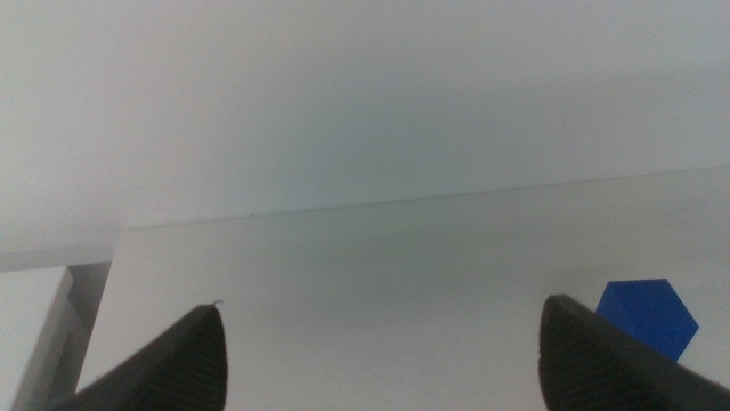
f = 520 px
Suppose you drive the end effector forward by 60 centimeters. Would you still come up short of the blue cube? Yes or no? No
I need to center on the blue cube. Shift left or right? Right
